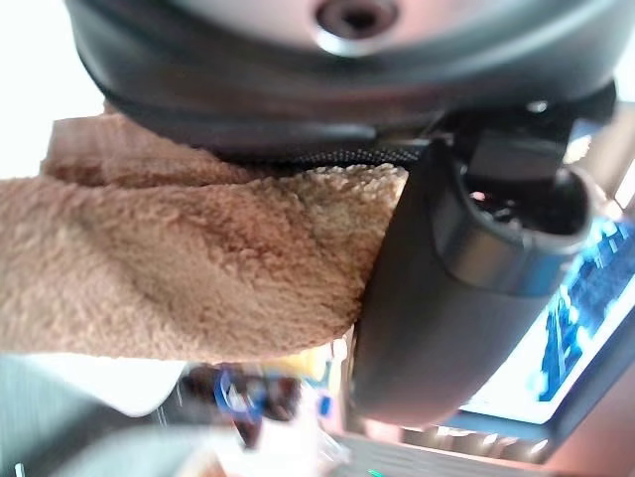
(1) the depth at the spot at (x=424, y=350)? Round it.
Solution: Looks like 7 cm.
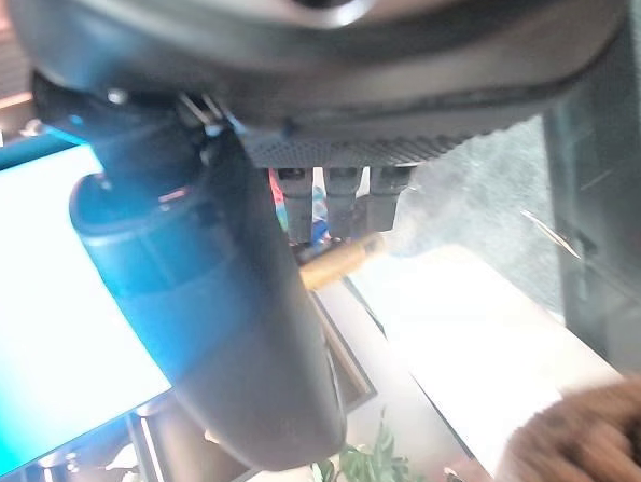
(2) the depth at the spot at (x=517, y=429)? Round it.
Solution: Looks like 13 cm.
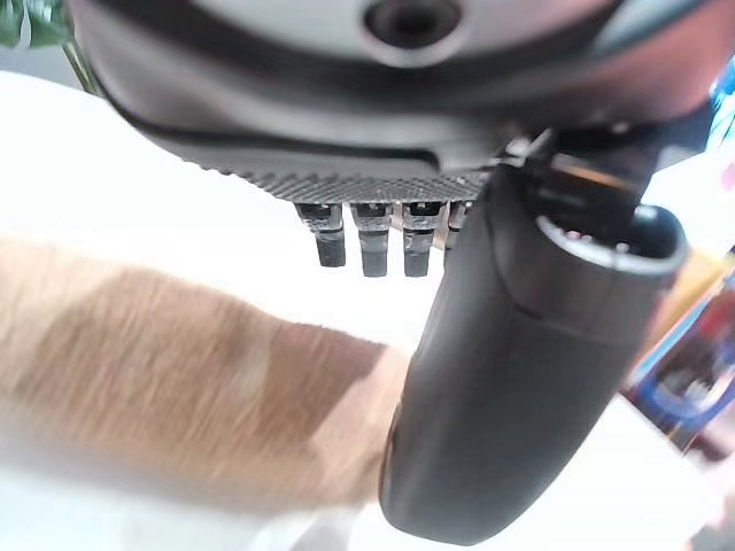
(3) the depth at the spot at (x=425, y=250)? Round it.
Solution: Looks like 15 cm.
